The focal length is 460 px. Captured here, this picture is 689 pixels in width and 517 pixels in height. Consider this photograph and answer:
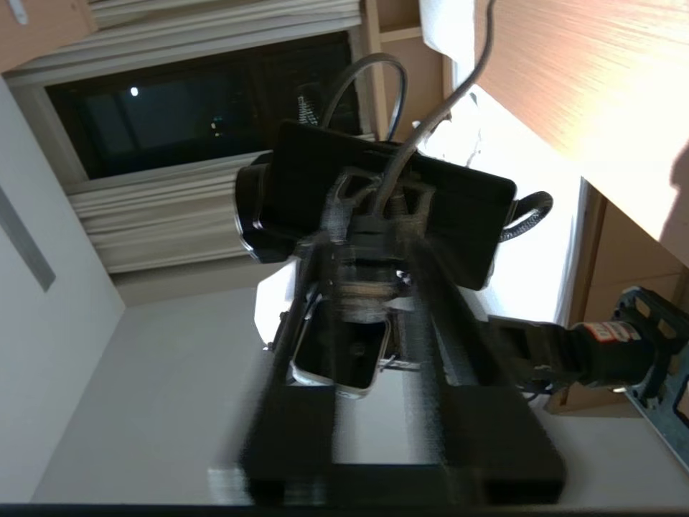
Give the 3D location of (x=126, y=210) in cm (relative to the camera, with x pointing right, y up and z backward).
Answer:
(-137.5, 30.1, -286.9)

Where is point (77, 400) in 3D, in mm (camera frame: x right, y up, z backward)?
(-1472, -780, -2493)

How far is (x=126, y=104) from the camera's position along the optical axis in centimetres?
263.6

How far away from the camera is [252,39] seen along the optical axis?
92.70 inches

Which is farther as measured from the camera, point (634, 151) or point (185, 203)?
point (185, 203)

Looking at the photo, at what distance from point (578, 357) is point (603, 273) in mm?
1153

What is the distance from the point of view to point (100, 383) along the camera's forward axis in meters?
2.580

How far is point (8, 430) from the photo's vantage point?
2.011 m

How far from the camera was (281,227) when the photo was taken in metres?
0.234

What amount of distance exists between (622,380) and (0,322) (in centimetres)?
245.2

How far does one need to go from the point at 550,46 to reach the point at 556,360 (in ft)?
1.548

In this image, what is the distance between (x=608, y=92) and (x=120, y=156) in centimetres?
286.0

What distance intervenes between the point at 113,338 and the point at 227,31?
1.947 m

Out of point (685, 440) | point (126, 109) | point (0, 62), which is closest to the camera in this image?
point (685, 440)

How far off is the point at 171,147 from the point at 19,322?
127.5 cm

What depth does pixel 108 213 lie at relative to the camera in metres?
2.876

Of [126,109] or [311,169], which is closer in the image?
[311,169]

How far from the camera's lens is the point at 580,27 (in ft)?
2.024

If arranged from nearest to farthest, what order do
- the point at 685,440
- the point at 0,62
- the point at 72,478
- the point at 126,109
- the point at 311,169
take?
the point at 311,169
the point at 685,440
the point at 0,62
the point at 72,478
the point at 126,109

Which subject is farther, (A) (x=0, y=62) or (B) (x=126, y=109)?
(B) (x=126, y=109)

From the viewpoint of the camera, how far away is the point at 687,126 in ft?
1.510

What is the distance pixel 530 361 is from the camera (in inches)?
23.95

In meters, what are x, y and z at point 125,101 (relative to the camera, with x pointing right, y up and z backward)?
(-1.266, 0.906, -2.631)
